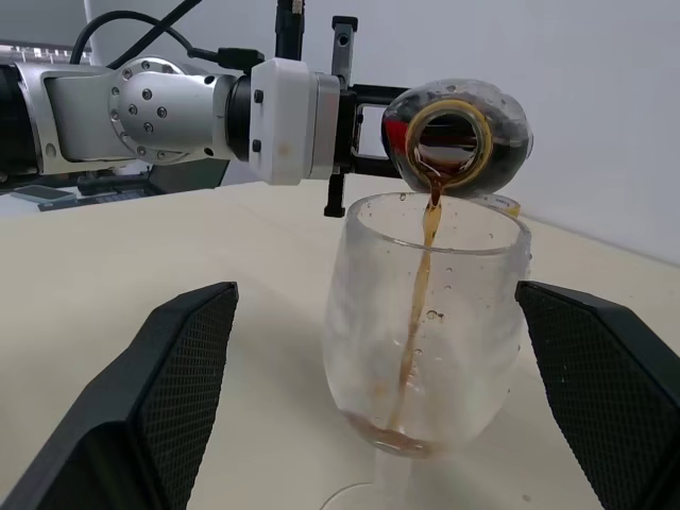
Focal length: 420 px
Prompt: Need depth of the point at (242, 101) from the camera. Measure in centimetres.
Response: 21 centimetres

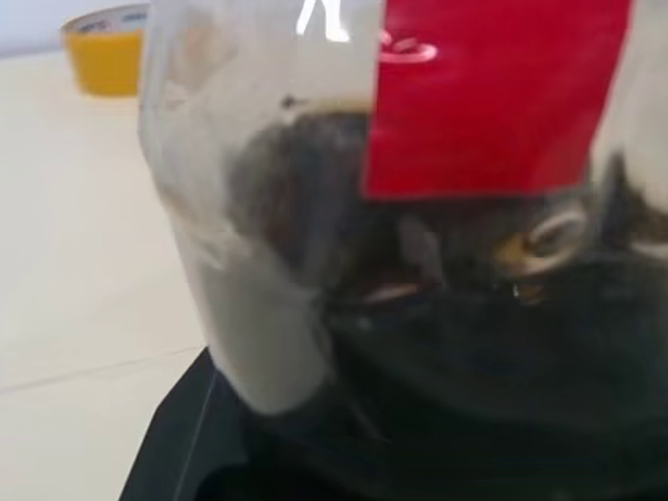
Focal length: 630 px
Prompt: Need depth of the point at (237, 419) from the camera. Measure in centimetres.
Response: 7 centimetres

